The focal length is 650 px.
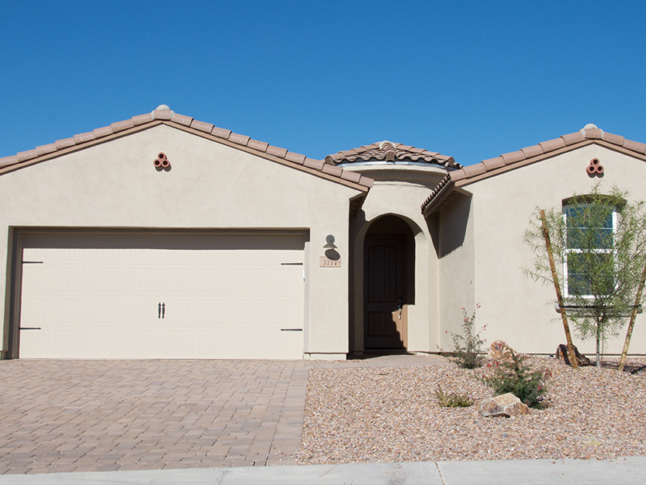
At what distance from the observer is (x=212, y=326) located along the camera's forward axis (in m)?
11.6

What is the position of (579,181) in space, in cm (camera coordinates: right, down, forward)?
(445, -105, 1117)

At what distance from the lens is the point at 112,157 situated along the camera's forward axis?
1149cm

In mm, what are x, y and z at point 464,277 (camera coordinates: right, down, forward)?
(2545, 626, 11586)

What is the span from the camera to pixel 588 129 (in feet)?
37.0

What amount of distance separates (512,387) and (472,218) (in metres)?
4.70

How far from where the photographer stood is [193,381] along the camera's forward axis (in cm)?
896

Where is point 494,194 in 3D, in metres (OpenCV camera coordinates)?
(2.94, -0.83, 11.08)

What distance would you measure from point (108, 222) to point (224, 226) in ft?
6.60

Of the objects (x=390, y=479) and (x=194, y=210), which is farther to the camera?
(x=194, y=210)

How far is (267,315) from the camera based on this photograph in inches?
456

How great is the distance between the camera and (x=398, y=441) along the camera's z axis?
574cm

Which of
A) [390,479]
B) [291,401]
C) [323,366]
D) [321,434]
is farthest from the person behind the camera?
[323,366]

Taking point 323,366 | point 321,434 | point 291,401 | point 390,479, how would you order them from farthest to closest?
point 323,366 > point 291,401 > point 321,434 > point 390,479

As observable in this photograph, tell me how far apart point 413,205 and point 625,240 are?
582 centimetres

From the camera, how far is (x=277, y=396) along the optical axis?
7854 millimetres

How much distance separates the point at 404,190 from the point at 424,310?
2.65m

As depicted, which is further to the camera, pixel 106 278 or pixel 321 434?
pixel 106 278

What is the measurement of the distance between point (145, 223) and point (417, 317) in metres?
6.17

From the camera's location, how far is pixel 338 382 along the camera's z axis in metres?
8.64

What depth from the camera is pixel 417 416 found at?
6624 mm

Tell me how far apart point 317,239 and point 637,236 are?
5.10 metres

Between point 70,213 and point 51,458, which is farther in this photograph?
point 70,213
